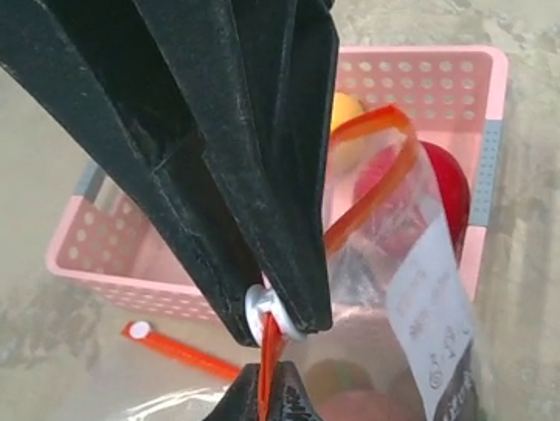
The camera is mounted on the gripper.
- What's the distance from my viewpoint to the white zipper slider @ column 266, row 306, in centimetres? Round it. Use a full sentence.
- The white zipper slider @ column 266, row 306 is at a depth of 13 centimetres.
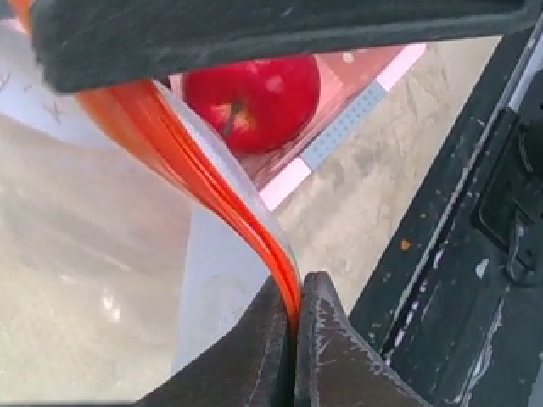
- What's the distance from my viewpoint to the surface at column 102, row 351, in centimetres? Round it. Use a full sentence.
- The surface at column 102, row 351 is at a depth of 35 centimetres.
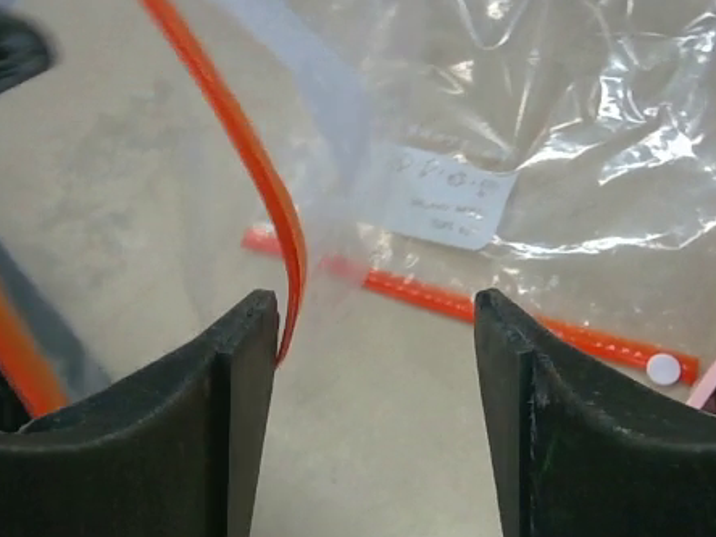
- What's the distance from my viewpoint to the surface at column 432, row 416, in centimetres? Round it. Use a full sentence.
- The surface at column 432, row 416 is at a depth of 36 centimetres.
